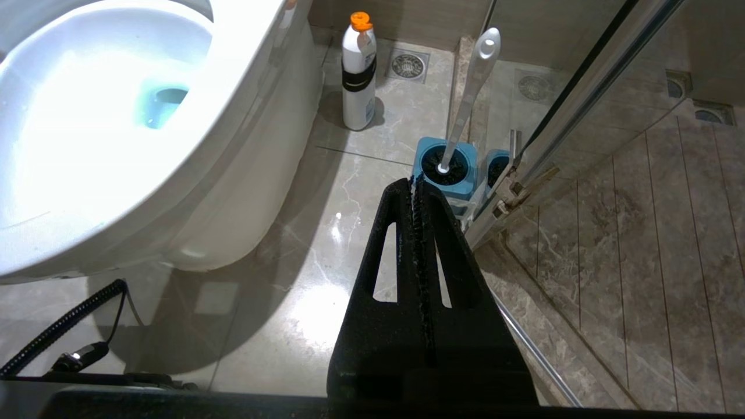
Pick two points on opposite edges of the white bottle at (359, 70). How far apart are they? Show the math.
Real size ~ 6.5 cm
Edges: (342, 70), (375, 70)
Size in the image = 375 - 342 = 33 px
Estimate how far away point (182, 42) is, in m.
0.530
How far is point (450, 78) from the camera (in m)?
0.941
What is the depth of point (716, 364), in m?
0.660
